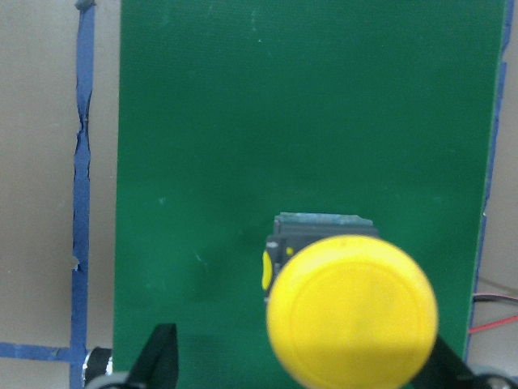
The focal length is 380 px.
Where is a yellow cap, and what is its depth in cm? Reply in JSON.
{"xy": [351, 316], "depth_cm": 10.5}
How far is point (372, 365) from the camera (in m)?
0.11
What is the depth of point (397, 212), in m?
0.15
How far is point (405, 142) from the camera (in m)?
0.15
